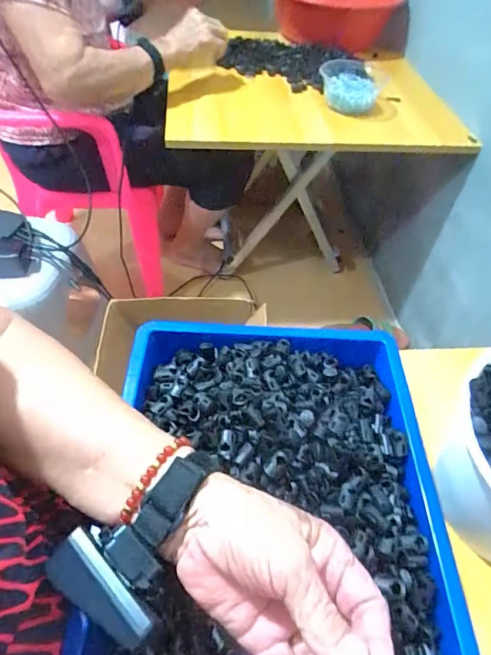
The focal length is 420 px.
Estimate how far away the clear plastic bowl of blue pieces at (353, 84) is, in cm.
86.9
